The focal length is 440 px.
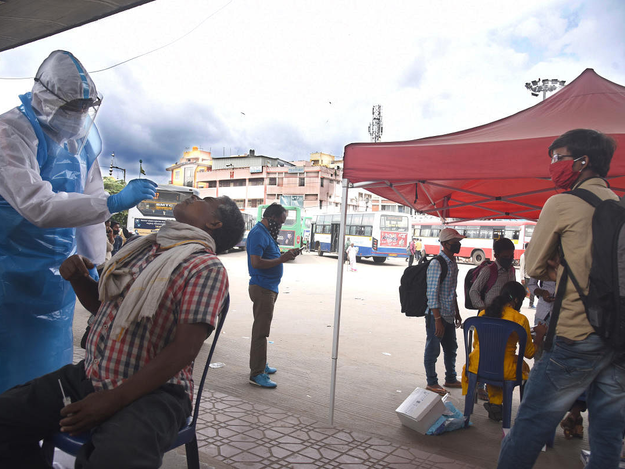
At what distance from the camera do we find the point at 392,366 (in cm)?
548

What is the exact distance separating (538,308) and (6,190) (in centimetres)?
500

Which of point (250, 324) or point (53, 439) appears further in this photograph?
point (250, 324)

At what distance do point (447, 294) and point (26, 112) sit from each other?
3732 millimetres

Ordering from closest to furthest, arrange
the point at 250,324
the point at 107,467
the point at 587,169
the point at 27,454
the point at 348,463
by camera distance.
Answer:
the point at 107,467 → the point at 27,454 → the point at 587,169 → the point at 348,463 → the point at 250,324

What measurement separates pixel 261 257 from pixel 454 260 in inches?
80.4

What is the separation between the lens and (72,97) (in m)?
2.22

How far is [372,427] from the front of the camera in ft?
11.6

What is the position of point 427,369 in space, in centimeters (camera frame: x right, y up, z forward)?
(116, -137, 445)

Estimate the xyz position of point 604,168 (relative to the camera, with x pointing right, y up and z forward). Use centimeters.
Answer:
(134, 30, 203)

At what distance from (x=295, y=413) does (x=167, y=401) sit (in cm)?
231

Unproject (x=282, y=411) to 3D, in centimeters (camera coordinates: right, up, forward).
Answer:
(-26, -151, 372)

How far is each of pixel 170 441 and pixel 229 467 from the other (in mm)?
1288

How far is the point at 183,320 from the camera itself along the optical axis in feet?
5.31

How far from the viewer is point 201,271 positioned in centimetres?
169

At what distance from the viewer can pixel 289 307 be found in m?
9.83

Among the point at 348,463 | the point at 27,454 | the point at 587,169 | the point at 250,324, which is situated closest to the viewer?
the point at 27,454

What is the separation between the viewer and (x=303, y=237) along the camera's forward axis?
30.7 meters

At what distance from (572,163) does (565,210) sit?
29 centimetres

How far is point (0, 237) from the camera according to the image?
2.07 m

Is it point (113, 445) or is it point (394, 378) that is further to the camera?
point (394, 378)

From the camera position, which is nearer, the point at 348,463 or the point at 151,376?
the point at 151,376

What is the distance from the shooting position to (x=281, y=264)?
458 centimetres
